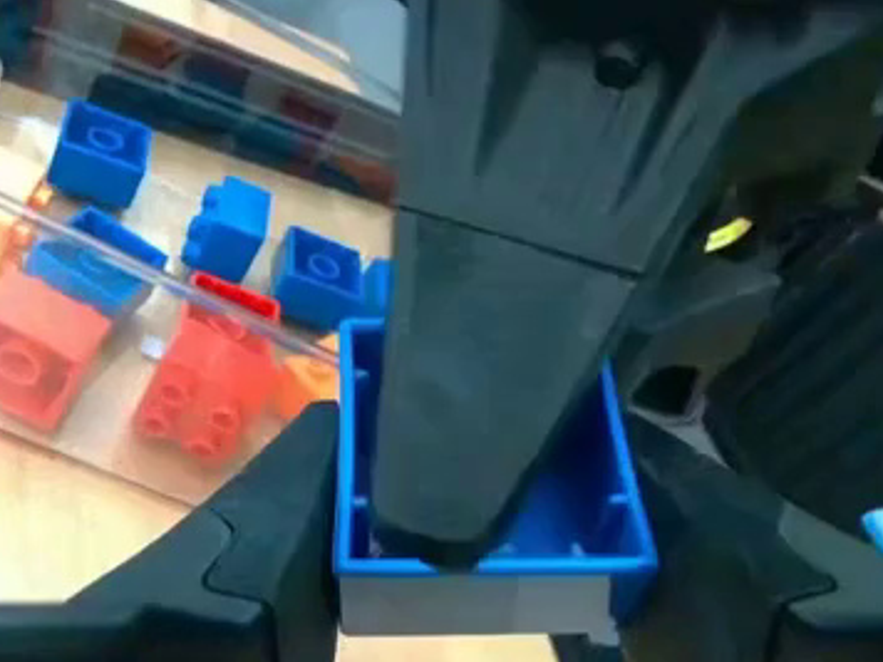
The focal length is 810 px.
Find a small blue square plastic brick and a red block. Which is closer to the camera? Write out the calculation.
Small blue square plastic brick: at (100, 152), depth ≈ 27.4 cm
Red block: at (35, 333), depth ≈ 21.7 cm
Comparison: 21.7 < 27.4
Answer: red block
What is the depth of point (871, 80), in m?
0.10
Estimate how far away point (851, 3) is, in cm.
8.6
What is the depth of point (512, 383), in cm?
8.6
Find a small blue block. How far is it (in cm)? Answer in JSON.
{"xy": [63, 264], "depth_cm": 21.7}
